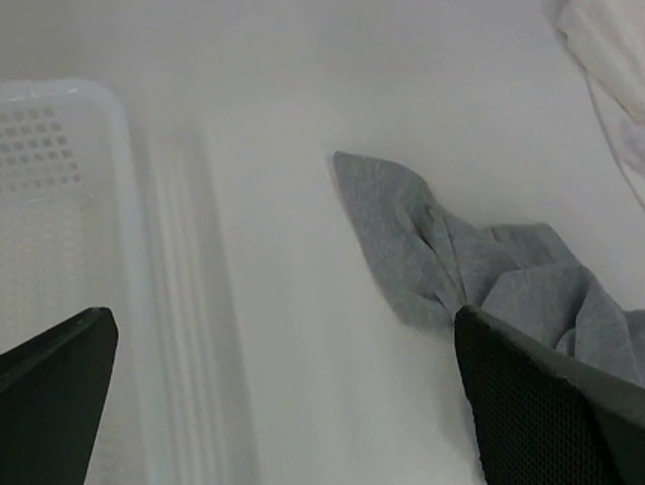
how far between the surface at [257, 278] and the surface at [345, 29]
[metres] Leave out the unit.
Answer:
0.259
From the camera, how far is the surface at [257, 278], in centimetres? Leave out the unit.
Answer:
45.8
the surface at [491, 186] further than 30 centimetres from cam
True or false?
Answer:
True
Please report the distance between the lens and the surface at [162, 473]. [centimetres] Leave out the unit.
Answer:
30.6
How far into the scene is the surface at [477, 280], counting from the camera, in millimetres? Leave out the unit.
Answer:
436
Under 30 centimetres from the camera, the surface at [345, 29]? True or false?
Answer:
False
